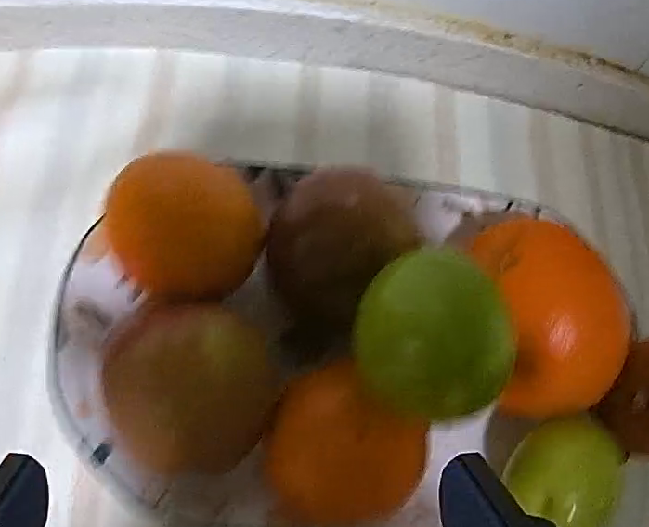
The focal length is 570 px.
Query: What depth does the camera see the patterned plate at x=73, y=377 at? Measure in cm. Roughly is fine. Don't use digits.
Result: Twenty-one centimetres
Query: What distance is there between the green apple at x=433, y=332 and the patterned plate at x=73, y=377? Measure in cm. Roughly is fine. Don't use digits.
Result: Fourteen centimetres
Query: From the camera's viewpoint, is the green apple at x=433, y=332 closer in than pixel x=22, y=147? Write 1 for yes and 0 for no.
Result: 1
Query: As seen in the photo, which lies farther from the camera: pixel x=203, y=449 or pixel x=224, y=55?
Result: Pixel x=224, y=55
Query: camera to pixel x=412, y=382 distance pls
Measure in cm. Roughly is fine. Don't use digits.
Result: Seventeen centimetres
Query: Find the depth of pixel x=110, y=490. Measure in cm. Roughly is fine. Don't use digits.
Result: Twenty-two centimetres
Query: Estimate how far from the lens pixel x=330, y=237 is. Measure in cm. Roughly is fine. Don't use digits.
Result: Twenty-one centimetres
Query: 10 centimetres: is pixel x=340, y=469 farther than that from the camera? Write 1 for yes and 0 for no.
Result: 1
